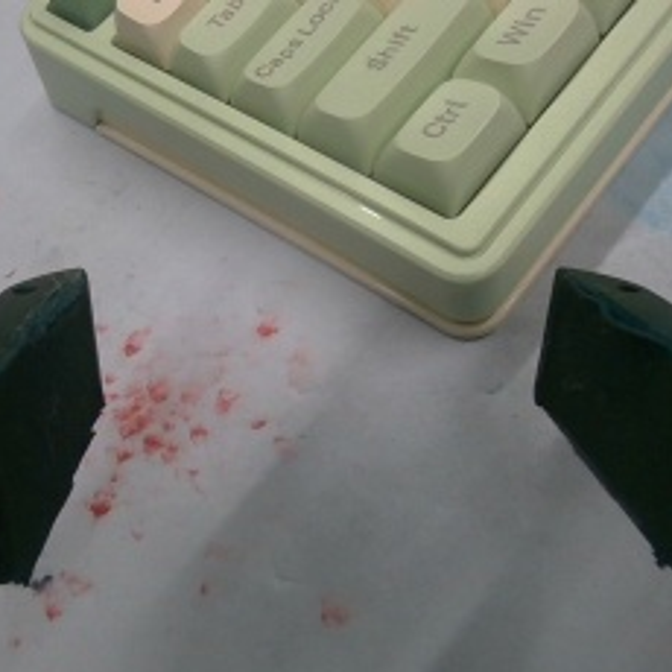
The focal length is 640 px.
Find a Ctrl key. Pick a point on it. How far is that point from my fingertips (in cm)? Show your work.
Where the fingertips would meet: pixel (315, 323), depth ≈ 10.8 cm
Ctrl key: pixel (451, 144), depth ≈ 10.6 cm
Ahead = object depth - fingertip depth = 10.6 - 10.8 = -0.2 cm
Right of the fingertips ≈ 2.3 cm
Down from the fingertips ≈ -3.0 cm
Total distance = √(ahead² + right² + down²) = √((-0.2)² + 2.3² + (-3.0)²) = 3.8 cm
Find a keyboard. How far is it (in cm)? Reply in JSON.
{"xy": [413, 130], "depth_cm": 11.0}
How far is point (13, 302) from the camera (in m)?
0.092
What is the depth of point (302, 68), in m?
0.122
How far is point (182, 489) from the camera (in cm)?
12.7
